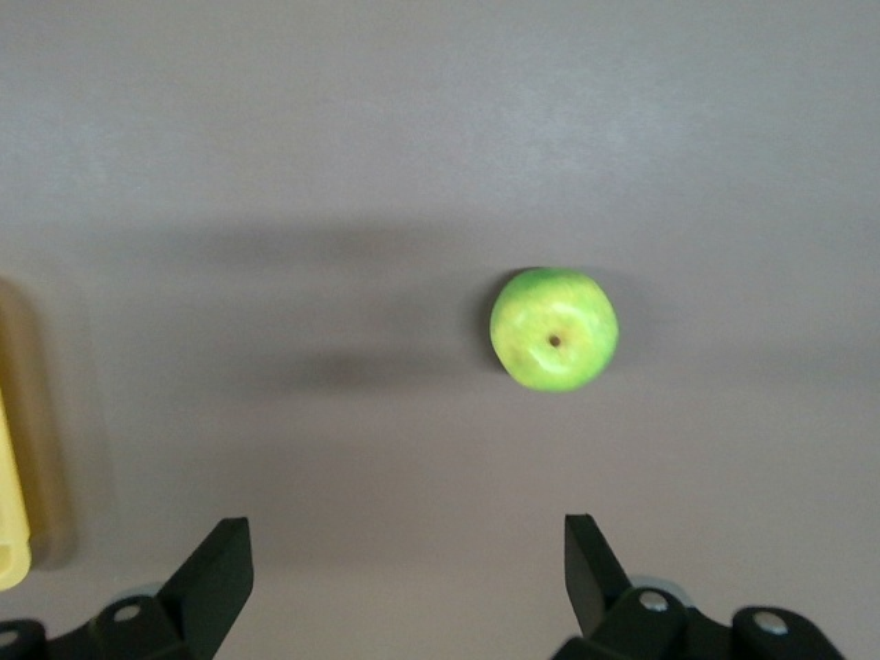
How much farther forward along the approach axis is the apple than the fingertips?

6.5 inches

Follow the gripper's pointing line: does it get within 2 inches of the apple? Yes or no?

no

